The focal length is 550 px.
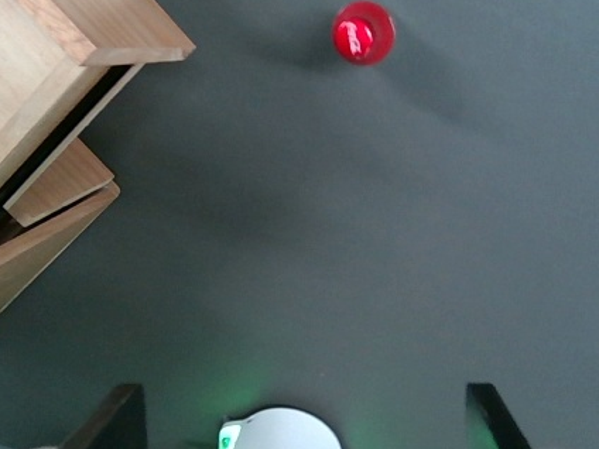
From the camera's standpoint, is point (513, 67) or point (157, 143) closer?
point (513, 67)

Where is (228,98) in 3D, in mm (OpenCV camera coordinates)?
(-77, -138, 596)

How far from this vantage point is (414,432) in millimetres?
721

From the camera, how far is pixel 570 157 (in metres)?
0.552

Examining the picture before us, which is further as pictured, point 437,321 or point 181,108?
point 437,321

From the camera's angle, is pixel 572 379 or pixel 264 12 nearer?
pixel 264 12

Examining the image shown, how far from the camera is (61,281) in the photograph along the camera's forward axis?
0.727 metres

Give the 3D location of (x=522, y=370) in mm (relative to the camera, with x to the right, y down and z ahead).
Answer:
(274, 180, 658)

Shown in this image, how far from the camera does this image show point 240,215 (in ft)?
2.120

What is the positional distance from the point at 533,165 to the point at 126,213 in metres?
0.473

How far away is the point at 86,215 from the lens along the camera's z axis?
23.34 inches

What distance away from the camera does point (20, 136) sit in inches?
12.61

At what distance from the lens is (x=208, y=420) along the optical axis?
77.4 cm

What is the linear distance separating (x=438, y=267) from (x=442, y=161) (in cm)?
12.7

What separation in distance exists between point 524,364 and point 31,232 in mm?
564

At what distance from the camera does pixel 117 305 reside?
2.383 feet

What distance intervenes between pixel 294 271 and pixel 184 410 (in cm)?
27.7

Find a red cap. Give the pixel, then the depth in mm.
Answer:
(363, 34), 380 mm
